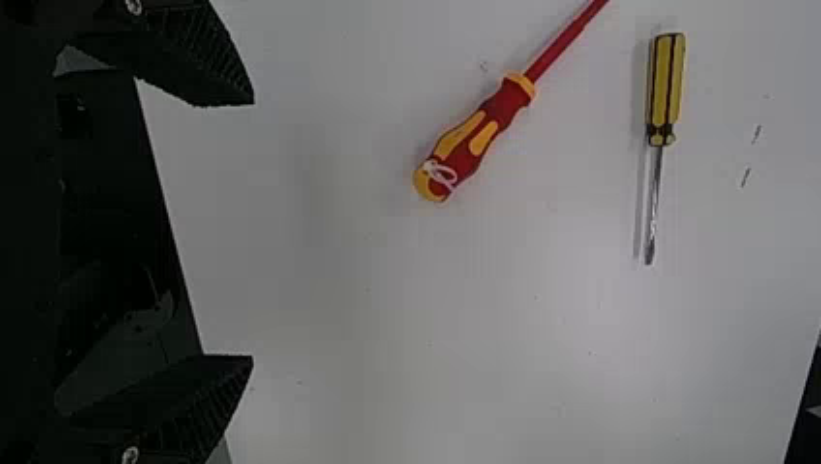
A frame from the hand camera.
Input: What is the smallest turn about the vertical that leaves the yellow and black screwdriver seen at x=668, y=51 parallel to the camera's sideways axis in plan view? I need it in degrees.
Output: ~79 deg
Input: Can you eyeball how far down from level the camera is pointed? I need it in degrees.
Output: ~68 deg
